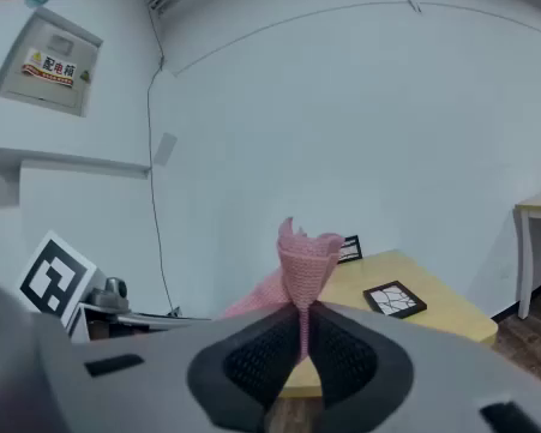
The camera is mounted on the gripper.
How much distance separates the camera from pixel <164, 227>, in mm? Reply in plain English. The range from the camera to pixel <164, 227> is 1031 mm.
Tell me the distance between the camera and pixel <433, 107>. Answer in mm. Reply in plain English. The distance between the camera and pixel <433, 107> comes out to 561 mm.
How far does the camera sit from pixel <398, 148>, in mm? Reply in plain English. The distance from the camera to pixel <398, 148> is 644 mm.
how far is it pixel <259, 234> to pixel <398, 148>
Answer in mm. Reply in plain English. Measured point to point, pixel <259, 234> and pixel <398, 148> are 762 mm apart.
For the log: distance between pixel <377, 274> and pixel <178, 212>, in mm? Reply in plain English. Pixel <178, 212> lies at a distance from pixel <377, 274> of about 1042 mm.
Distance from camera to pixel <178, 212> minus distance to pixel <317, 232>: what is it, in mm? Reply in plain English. Along the optical axis, pixel <178, 212> is offset behind pixel <317, 232> by 230 mm.
